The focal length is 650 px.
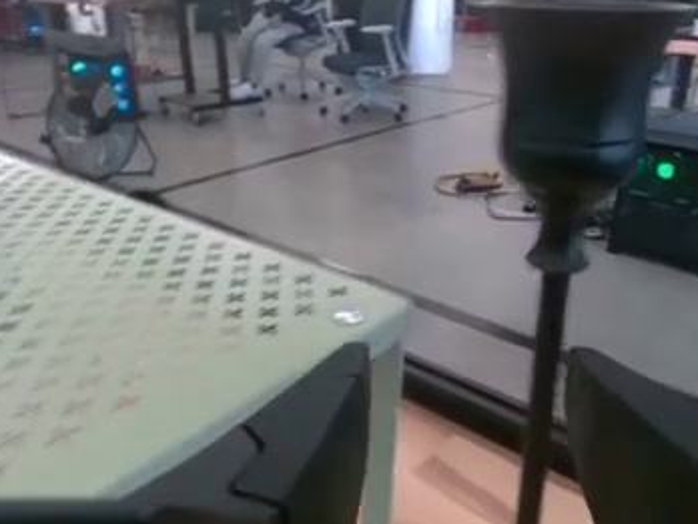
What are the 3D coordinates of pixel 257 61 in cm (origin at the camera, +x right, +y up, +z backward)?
(-69.3, 155.4, -515.2)

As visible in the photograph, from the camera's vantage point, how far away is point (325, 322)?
20.9 cm

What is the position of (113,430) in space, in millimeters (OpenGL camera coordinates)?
(-56, -40, -161)

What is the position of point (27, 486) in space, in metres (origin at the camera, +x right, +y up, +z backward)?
(-0.067, -0.047, -0.144)

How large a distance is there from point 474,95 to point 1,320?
5329mm

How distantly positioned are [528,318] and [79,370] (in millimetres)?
2122

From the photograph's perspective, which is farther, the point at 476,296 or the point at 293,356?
the point at 476,296

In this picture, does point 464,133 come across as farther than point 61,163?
Yes

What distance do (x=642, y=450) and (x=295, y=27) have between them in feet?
17.860

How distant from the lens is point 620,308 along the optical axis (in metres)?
2.270

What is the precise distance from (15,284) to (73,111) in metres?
3.652

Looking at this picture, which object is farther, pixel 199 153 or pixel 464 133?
pixel 464 133

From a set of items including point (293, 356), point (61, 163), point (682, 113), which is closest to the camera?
point (293, 356)

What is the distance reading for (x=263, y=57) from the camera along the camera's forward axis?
5161 millimetres

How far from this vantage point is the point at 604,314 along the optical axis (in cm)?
222.7

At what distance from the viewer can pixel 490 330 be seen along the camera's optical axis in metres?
2.124

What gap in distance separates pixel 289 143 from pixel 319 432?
4.234 metres

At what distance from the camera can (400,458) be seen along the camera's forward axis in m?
0.343

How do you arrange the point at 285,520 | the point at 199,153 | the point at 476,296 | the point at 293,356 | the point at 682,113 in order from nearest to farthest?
the point at 285,520 < the point at 293,356 < the point at 476,296 < the point at 682,113 < the point at 199,153

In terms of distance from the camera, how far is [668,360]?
195.5 cm

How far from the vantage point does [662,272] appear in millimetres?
2522

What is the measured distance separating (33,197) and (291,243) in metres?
2.470

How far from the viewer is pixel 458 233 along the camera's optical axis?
2863 millimetres
